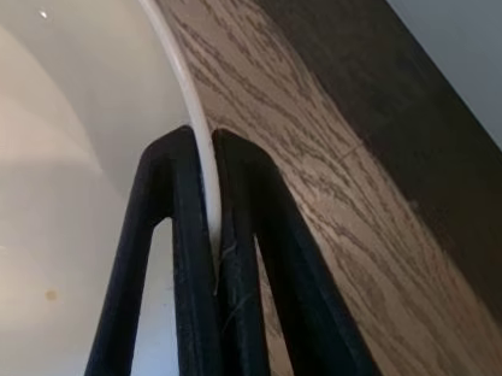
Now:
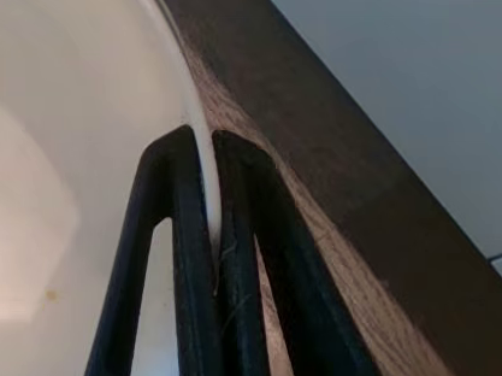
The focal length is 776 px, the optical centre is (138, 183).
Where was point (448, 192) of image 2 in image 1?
[493, 114]
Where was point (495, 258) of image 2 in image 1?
out of view
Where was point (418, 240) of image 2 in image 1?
[452, 158]
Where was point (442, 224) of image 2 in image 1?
[479, 141]
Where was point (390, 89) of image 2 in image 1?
out of view
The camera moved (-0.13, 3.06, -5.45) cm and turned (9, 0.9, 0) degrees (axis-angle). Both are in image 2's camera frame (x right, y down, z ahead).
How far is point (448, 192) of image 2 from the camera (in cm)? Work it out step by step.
Match in image 1: (493, 114)
Lens distortion: small
Corrected for the turn = (493, 114) rotated by (-9, -0.9, 0) degrees = (478, 236)
Shift in y = 236 − 192 = 44 px
Pixels from centre = 236 − 183 = 53 px
Depth = (focal length × move down − pixels from centre × move ahead) / shift = (776 × 3.06 − 53 × (-5.45)) / 44 = (2374.56 − (-288.85)) / 44 = 2663.41 / 44 = 60.5 cm
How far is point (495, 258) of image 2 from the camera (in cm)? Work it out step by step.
Match in image 1: out of view, so can't triangulate
Depth ≈ 59.3 cm
